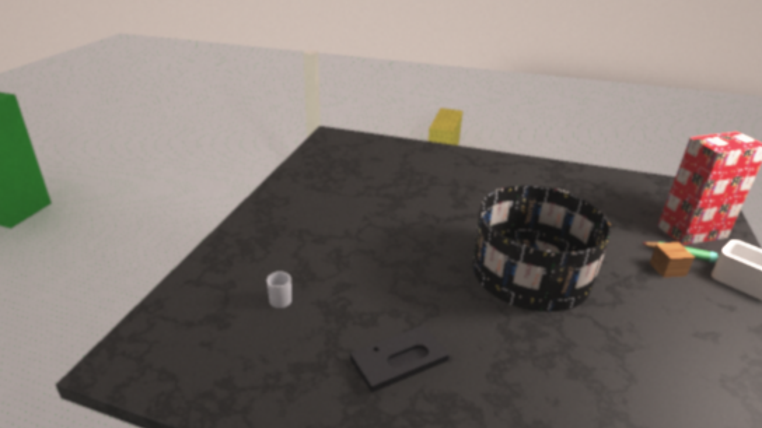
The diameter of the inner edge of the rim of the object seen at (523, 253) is 18.3 cm.
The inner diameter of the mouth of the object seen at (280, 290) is 3.1 cm.
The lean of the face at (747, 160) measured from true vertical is 0°.
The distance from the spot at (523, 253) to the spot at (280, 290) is 34.5 cm.
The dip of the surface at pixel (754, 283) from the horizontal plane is 90°.
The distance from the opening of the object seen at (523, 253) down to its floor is 10.5 cm.
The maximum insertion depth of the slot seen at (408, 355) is 0.7 cm.
